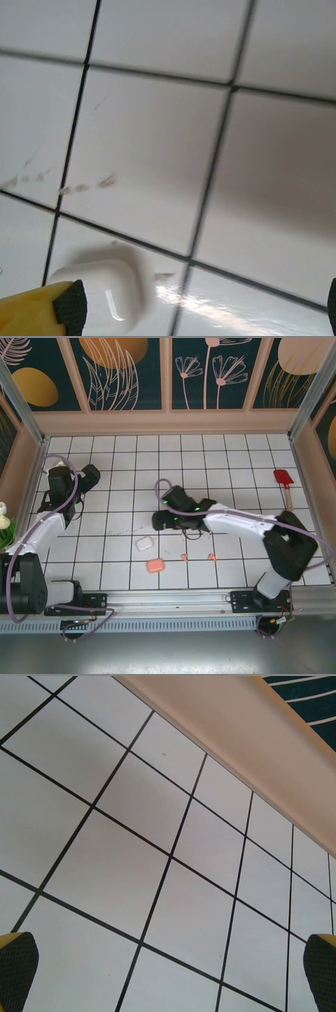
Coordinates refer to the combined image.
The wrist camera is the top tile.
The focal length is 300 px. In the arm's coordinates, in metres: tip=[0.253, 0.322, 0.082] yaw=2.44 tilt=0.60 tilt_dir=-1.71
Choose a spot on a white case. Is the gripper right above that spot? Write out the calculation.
White case: at (104, 291)
Spot straight below the gripper: (250, 253)
Gap right in the image ≈ -0.092 m
Gap up in the image ≈ -0.028 m
Image right, in the arm's axes = (cos(yaw), sin(yaw)) = (cos(2.44), sin(2.44)) = (-0.764, 0.645)
Image up, in the arm's axes = (-sin(yaw), cos(yaw)) = (-0.645, -0.764)
Move = gap right * image right + gap up * image up = -0.092 * (-0.764, 0.645) + (-0.028) * (-0.645, -0.764) = (0.088, -0.038) m
Target = tip + move = (0.253, 0.322) + (0.088, -0.038) = (0.341, 0.284) m
Distance to move = sqrt(0.088^2 + (-0.038)^2) = 0.096 m
Lined up (within 0.02 m)? 0.096 >= 0.02, so no
